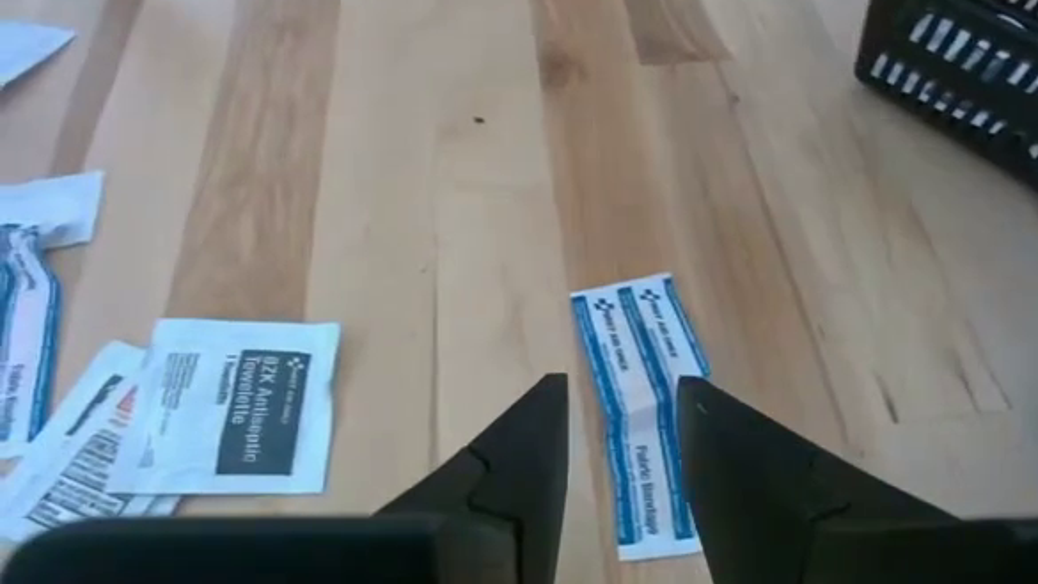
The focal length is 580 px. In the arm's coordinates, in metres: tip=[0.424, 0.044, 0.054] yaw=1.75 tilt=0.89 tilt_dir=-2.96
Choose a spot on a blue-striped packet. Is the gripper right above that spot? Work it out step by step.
Blue-striped packet: at (643, 412)
Going straight down, the gripper lands at: (609, 472)
Gap right in the image ≈ 0.011 m
Gap up in the image ≈ 0.017 m
Image right, in the arm's axes = (cos(yaw), sin(yaw)) = (cos(1.75), sin(1.75)) = (-0.178, 0.984)
Image up, in the arm's axes = (-sin(yaw), cos(yaw)) = (-0.984, -0.178)
Move = gap right · image right + gap up · image up = 0.011 · (-0.178, 0.984) + 0.017 · (-0.984, -0.178) = (-0.019, 0.008) m
Target = tip + move = (0.424, 0.044) + (-0.019, 0.008) = (0.405, 0.052) m
Distance to move = √((-0.019)² + 0.008²) = 0.021 m
Lined up (within 0.02 m)? 0.021 ≥ 0.02, so no
